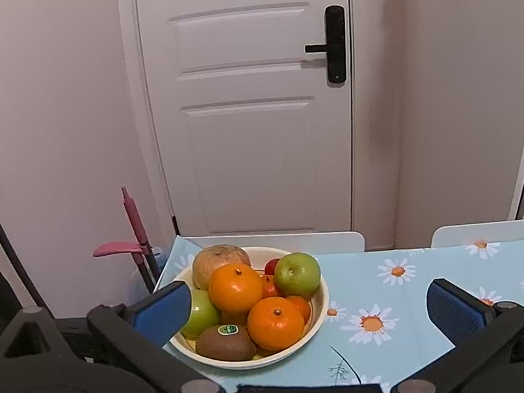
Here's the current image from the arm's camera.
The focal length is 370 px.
Does the green apple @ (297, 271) have a width below 1.4 in? Write 1 for yes and 0 for no.
0
If the robot picked up the kiwi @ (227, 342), which way would it have to carry it in the image to reach the green apple, down or up?
up
